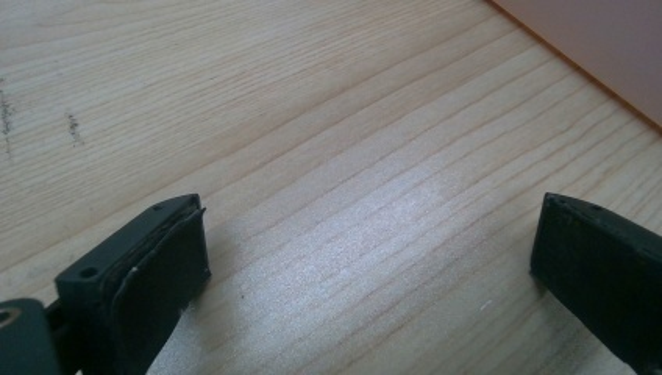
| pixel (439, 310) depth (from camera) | 0.095 m |
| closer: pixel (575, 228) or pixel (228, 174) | pixel (575, 228) |
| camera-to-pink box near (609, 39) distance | 0.119 m |
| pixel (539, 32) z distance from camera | 0.138 m |
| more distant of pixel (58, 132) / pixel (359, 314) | pixel (58, 132) |
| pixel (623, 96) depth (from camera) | 0.124 m |
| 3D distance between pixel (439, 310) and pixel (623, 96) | 0.108 m |
